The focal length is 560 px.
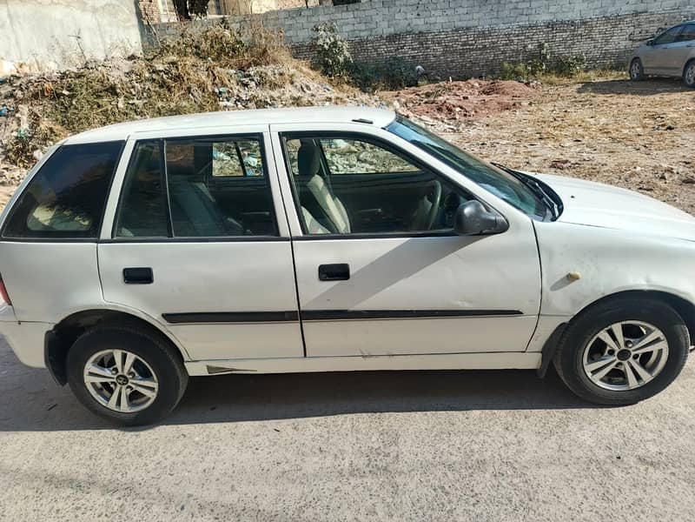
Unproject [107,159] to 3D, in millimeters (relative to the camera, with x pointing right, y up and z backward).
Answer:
(-1370, 577, -3170)

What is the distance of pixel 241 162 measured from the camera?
3805mm

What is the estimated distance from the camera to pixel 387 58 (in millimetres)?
19250

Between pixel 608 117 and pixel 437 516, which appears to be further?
pixel 608 117

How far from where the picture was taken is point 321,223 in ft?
10.3

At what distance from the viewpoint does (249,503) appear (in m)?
2.71

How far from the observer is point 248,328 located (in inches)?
123

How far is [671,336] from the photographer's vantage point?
9.93ft

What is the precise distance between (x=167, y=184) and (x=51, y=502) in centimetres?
176

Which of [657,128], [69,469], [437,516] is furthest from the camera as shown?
[657,128]

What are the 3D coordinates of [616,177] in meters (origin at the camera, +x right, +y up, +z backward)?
(3.82, 1.19, -7.91)

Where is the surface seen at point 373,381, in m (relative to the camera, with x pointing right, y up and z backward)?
(0.17, -0.79, -3.66)

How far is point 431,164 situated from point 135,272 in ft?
5.67

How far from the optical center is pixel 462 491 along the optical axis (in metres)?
2.67

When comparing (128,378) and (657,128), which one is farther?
(657,128)

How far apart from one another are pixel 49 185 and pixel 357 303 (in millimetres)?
1899

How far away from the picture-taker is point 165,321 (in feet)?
10.3

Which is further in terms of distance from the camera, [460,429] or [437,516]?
[460,429]

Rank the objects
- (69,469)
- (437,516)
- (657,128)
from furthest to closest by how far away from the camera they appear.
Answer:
(657,128)
(69,469)
(437,516)

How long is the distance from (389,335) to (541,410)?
101 centimetres

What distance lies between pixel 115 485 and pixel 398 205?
2252mm

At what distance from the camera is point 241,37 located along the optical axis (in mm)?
15500

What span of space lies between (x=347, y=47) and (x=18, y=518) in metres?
18.4
